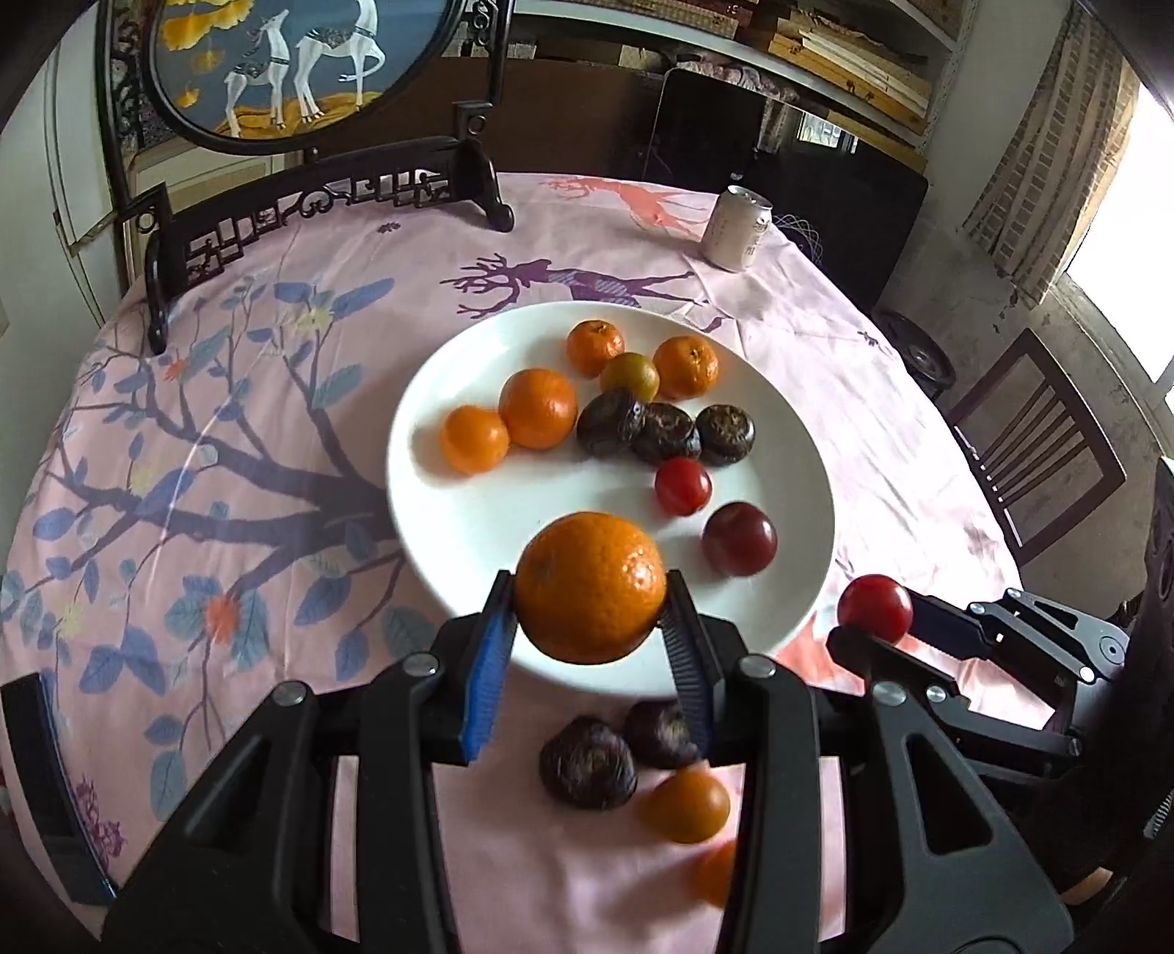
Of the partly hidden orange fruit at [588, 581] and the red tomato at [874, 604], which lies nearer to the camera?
partly hidden orange fruit

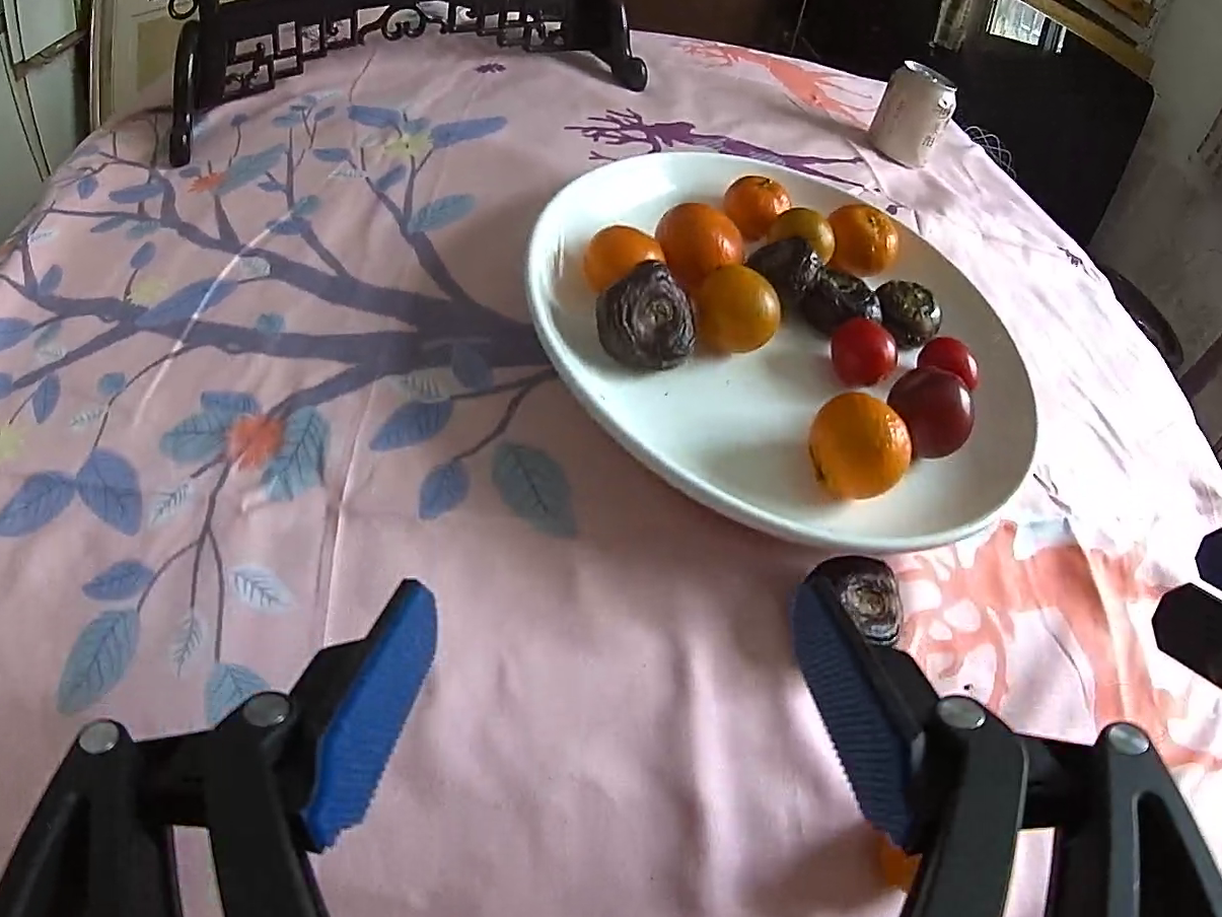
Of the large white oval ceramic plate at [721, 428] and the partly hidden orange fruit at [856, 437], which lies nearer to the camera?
partly hidden orange fruit

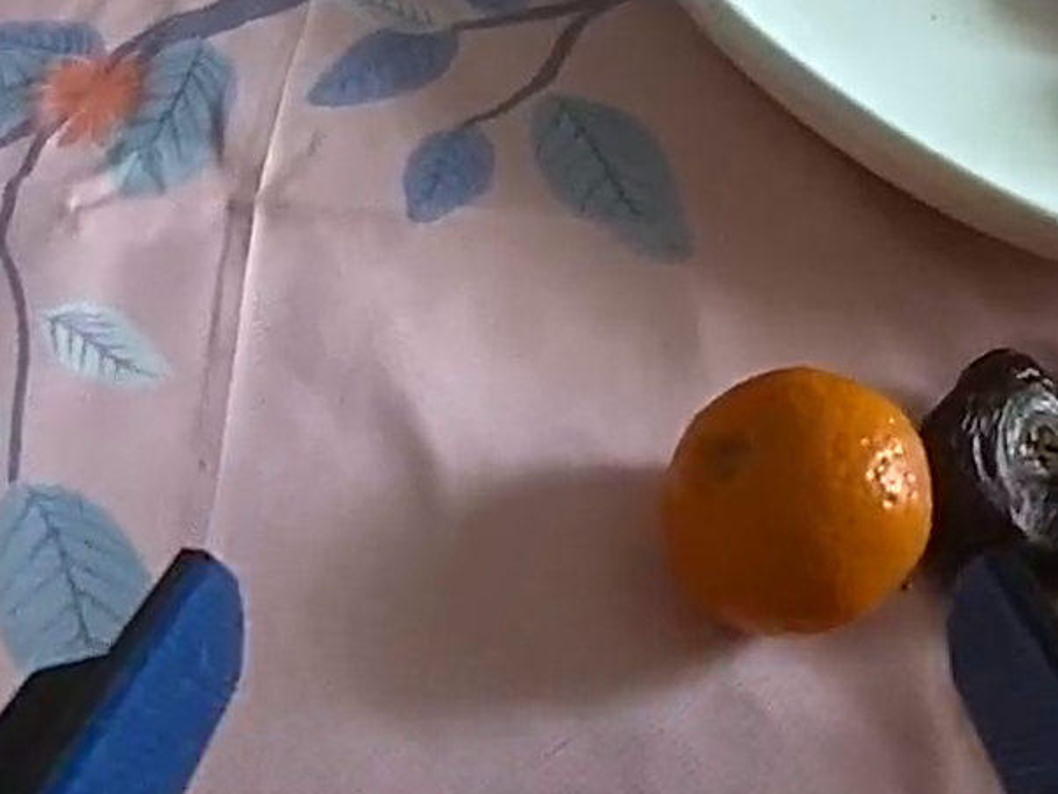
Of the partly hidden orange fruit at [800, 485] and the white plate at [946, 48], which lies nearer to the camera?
partly hidden orange fruit

